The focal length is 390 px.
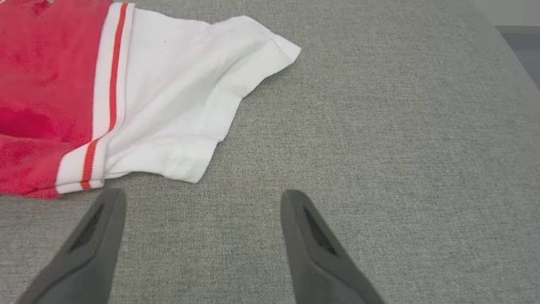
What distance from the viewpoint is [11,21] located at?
0.228 metres

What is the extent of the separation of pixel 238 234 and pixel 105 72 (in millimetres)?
122

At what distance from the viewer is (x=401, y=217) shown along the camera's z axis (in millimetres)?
212

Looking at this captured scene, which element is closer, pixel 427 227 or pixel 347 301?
pixel 347 301

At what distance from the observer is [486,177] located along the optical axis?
9.28 inches

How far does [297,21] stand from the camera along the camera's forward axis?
0.942 feet

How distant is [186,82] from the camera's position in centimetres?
20.5

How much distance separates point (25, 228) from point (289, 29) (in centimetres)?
20.8

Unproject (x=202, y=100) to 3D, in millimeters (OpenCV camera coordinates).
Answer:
(-37, -28, 213)

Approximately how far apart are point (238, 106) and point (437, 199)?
0.115 m

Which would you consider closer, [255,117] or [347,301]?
[347,301]

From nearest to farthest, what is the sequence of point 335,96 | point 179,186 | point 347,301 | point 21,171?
point 347,301 → point 21,171 → point 179,186 → point 335,96

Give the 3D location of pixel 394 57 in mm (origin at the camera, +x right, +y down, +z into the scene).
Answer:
(82, -64, 280)

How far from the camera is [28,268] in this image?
0.162 m

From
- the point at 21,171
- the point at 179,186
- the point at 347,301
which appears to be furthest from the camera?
the point at 179,186

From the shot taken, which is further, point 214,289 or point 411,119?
point 411,119

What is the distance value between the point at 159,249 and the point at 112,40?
136 millimetres

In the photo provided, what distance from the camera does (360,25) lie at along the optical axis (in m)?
0.296

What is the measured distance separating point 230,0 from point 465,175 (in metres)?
0.192

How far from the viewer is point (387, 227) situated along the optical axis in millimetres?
207

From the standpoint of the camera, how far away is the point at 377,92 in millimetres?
258

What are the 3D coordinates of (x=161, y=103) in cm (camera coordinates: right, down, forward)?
(-5.5, -2.5, 19.5)

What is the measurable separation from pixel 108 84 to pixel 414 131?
0.587 ft
